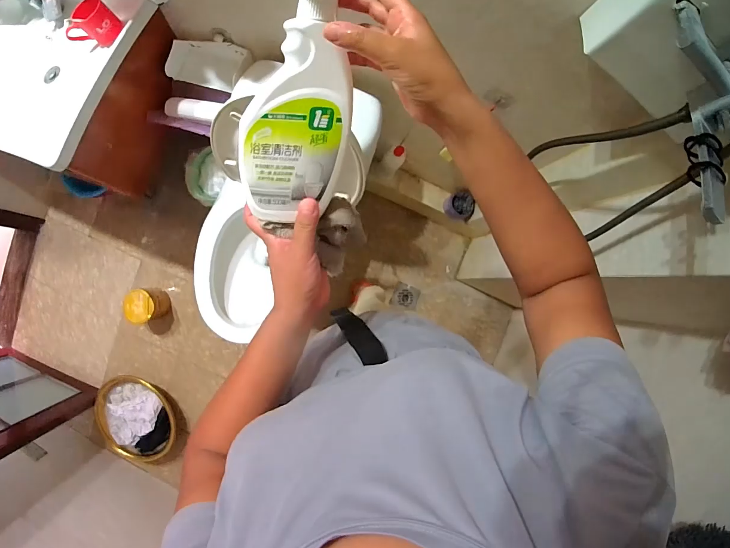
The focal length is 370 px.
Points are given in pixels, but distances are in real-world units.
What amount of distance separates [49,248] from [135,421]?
893mm

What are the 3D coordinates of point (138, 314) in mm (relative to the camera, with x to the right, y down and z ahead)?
(-793, 139, 1106)

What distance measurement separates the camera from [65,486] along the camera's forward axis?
832 mm

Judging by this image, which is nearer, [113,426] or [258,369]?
[258,369]

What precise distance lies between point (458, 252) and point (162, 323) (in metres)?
1.25

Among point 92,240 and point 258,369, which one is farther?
point 92,240

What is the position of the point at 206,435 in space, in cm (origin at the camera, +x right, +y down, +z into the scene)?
(-16.3, 17.3, 33.4)

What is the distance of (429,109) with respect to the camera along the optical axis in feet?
0.85

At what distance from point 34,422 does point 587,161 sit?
5.561 feet

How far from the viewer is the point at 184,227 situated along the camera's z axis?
53.65 inches

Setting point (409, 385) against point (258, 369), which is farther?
point (258, 369)

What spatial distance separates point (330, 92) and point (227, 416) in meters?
0.33

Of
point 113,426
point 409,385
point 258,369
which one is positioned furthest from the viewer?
point 113,426

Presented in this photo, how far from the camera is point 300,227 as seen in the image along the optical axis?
1.119ft

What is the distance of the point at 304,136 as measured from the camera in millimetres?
302

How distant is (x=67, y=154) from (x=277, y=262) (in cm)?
57.5

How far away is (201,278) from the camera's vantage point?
3.166 ft

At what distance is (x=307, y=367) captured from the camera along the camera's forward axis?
43.5cm

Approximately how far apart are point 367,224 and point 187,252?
0.73m

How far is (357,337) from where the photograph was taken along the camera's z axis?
17.07 inches

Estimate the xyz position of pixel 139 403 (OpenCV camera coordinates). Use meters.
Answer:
(-0.870, 0.515, 1.174)

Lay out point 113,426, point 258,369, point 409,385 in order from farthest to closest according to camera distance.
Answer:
point 113,426, point 258,369, point 409,385

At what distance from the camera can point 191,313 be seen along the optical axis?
1320 millimetres
